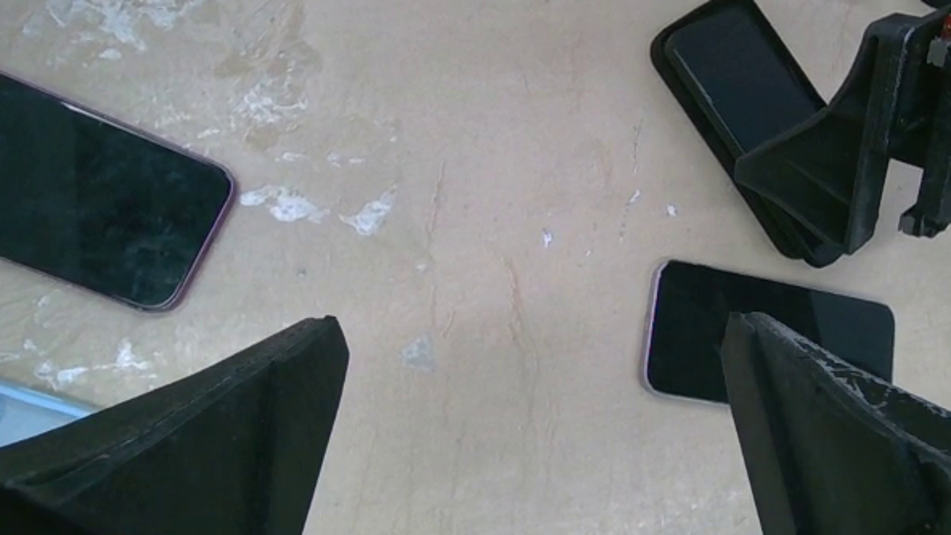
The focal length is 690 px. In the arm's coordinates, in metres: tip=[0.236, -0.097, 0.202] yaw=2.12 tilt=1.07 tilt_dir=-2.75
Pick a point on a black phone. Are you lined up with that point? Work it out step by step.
Black phone: pixel (24, 177)
Going straight down, the gripper lands at: (446, 347)
Error right in the picture: about -0.179 m
Error up in the picture: about 0.068 m
Picture right, in the arm's axes = (cos(yaw), sin(yaw)) = (cos(2.12), sin(2.12)) = (-0.522, 0.853)
Picture up, in the arm's axes = (-sin(yaw), cos(yaw)) = (-0.853, -0.522)
Move = error right * picture right + error up * picture up = -0.179 * (-0.522, 0.853) + 0.068 * (-0.853, -0.522) = (0.035, -0.188) m
Goal = tip + move = (0.236, -0.097) + (0.035, -0.188) = (0.271, -0.285) m
Length of the move = sqrt(0.035^2 + (-0.188)^2) = 0.191 m
Lined up (within 0.02 m)? 0.191 >= 0.02, so no
